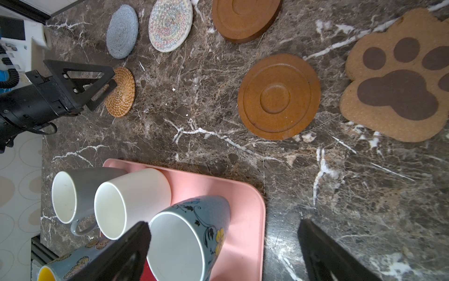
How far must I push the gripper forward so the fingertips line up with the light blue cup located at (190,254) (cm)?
5.9 cm.
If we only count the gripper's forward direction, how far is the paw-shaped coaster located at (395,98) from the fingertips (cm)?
10.6 cm.
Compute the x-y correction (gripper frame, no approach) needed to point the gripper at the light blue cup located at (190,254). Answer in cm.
Left 4.2 cm, then down 12.9 cm.
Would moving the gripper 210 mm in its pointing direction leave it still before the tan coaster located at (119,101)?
Yes.
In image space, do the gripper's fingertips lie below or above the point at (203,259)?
Above.
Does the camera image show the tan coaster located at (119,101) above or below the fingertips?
Above.
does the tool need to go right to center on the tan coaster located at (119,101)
No.
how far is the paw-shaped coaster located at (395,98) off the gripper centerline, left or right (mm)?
Right 187 mm.
